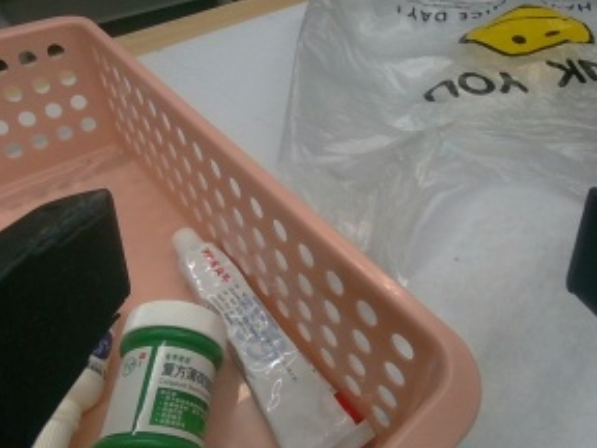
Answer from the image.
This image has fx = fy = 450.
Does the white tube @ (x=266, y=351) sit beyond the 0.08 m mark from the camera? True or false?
true
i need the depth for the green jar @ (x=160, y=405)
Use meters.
Its depth is about 0.150 m.
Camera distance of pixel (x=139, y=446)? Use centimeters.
Close to 14.3 cm.
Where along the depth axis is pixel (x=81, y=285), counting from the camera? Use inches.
About 2.9 in from the camera.
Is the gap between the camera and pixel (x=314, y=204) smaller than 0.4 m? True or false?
true
